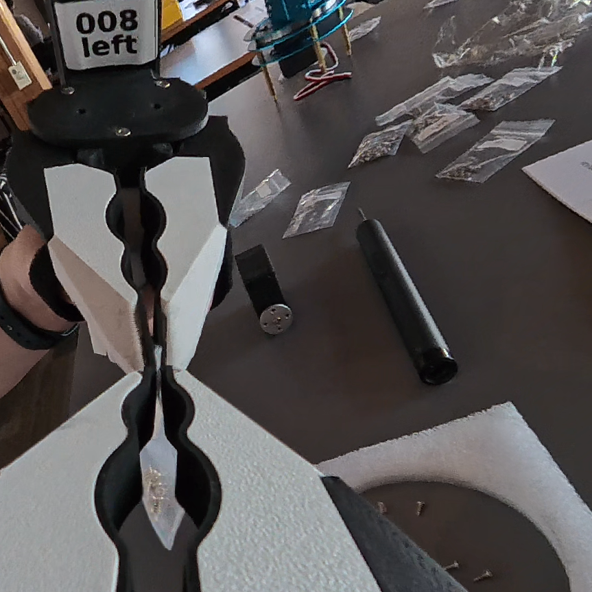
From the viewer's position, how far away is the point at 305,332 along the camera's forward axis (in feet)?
1.146

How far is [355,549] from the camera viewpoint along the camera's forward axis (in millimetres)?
80

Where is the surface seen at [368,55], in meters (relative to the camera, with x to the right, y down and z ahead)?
(0.068, -0.260, 0.749)

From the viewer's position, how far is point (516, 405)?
25.5 centimetres

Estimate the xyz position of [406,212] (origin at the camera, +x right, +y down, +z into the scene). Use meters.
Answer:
(0.069, -0.049, 0.425)

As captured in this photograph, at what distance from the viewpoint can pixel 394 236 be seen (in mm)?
403

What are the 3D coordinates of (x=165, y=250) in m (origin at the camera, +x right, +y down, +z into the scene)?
(-0.043, -0.014, 0.181)

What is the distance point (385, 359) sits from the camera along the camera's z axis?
30.5 centimetres

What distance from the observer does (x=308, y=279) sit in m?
0.398

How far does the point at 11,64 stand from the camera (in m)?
3.412

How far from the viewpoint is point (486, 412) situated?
238mm

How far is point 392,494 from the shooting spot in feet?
0.763
